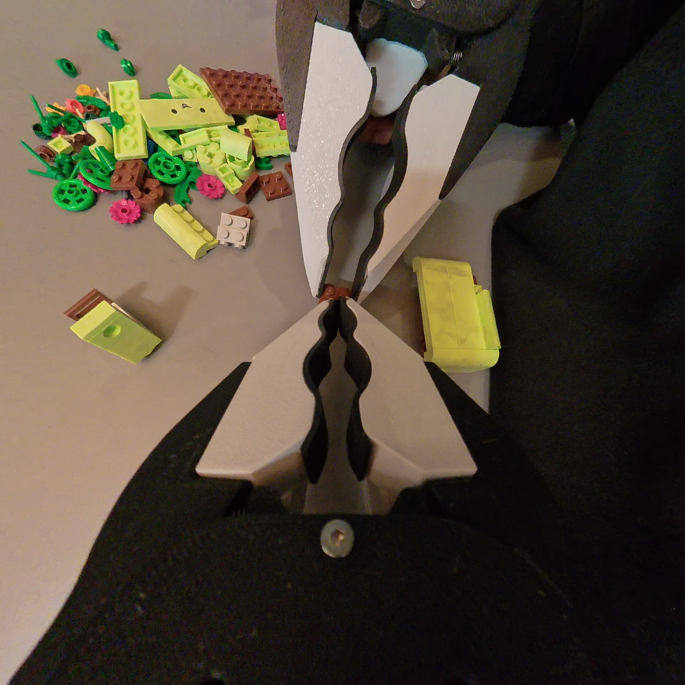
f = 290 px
- Compute the depth of pixel (411,485) in camera coordinates.
- 6.5 centimetres.
- Compute the depth of pixel (496,37) in camera coordinates.
- 10.6 centimetres.
- Compute the depth of pixel (37,64) in camera coordinates.
- 17.1 centimetres.
- Compute the depth of pixel (569,455) in camera coordinates.
- 13.7 centimetres.
- Compute the depth of pixel (202,409) in camera coordinates.
- 8.0 centimetres.
- Compute the depth of pixel (45,194) in camera coordinates.
- 15.5 centimetres.
- camera to pixel (576,71) distance pls
- 20.4 centimetres.
- I'd like to know the distance between pixel (576,71) and pixel (37,64).
- 35.1 centimetres.
